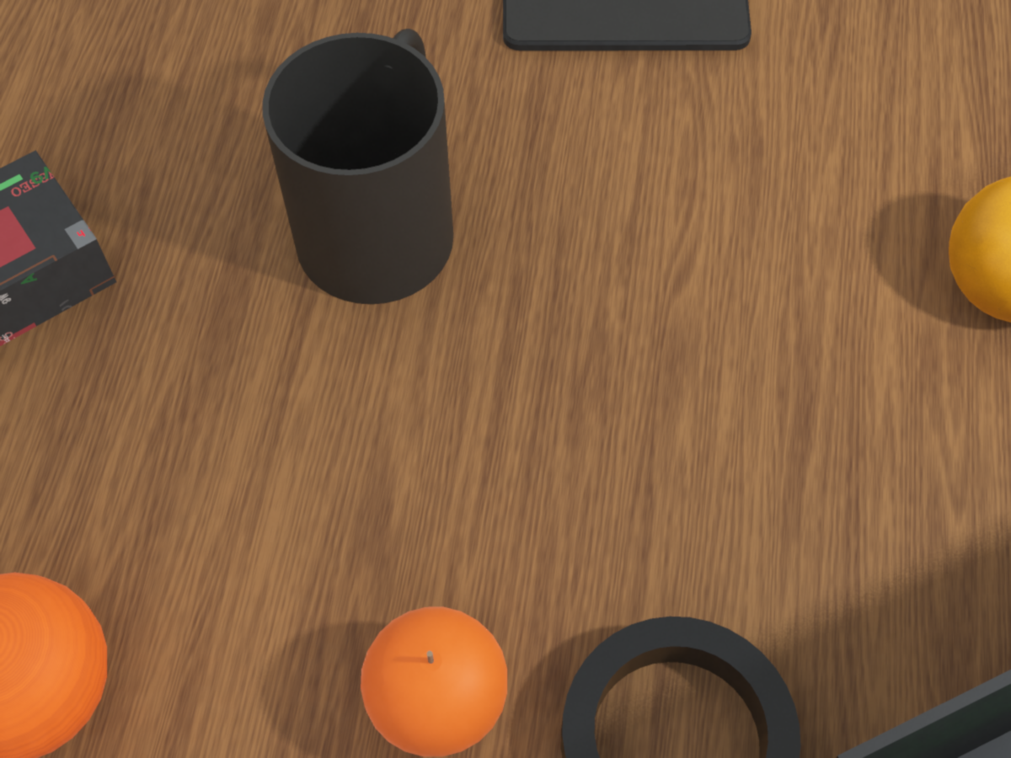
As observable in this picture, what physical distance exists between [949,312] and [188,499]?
1.337ft

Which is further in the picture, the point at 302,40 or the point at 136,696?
the point at 302,40

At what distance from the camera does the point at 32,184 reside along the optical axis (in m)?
0.73

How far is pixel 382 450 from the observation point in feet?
2.29

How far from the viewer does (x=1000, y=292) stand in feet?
2.27

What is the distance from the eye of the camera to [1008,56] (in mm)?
821

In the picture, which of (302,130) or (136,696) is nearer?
(136,696)

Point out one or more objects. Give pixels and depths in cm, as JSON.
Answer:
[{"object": "mug", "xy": [362, 126], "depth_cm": 74.1}]

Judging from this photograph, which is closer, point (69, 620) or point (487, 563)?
point (69, 620)

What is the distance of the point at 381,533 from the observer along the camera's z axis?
0.68 meters

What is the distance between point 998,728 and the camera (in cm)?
59.1

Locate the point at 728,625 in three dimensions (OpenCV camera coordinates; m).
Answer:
(0.105, 0.116, 0.654)

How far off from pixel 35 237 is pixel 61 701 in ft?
0.82

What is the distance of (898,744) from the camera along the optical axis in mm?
470

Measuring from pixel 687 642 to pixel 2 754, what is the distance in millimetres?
299

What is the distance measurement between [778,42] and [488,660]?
0.43 m

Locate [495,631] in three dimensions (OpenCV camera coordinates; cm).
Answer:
(-0.5, 11.9, 65.3)

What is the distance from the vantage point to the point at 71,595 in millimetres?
607
